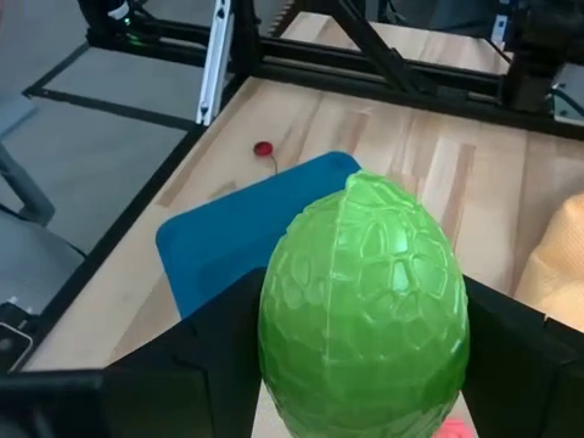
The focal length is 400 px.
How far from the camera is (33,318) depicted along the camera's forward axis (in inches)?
14.07

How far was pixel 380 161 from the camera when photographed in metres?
0.440

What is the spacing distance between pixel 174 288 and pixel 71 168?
1.606 meters

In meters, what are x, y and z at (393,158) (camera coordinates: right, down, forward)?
(0.116, -0.068, 0.441)

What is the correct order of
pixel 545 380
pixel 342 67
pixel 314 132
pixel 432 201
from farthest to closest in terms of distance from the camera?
pixel 342 67 → pixel 314 132 → pixel 432 201 → pixel 545 380

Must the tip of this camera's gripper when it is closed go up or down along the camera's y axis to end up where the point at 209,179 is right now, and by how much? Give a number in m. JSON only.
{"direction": "up", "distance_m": 0.062}

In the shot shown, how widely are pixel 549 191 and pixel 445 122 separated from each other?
0.143 metres

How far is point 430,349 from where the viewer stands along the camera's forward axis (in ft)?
0.241

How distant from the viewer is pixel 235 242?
34.2 cm

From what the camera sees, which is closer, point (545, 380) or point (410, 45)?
point (545, 380)

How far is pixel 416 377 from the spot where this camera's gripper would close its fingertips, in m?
0.037

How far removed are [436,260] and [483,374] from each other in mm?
26

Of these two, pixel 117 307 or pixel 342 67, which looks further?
pixel 342 67

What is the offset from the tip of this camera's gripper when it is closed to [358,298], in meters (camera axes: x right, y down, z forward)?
(-0.008, -0.003, -0.036)

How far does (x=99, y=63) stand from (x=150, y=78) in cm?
33.5

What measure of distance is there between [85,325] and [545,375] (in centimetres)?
38.0

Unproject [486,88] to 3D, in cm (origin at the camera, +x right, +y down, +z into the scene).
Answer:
(24.1, -16.2, 46.9)

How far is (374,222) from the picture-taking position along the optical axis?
7.7 centimetres

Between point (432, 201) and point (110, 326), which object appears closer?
point (110, 326)

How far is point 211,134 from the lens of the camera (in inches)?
19.42

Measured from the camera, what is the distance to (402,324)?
7.2 cm

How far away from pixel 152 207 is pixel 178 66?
1839 mm

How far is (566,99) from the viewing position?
1.363ft

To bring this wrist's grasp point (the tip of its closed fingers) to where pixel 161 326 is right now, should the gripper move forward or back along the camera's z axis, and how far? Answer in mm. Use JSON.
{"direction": "forward", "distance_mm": 246}

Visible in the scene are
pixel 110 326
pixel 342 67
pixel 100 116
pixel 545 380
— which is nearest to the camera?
pixel 545 380

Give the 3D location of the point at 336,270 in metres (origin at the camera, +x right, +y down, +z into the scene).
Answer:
(0.008, 0.010, 0.074)

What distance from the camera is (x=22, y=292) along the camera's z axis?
0.655m
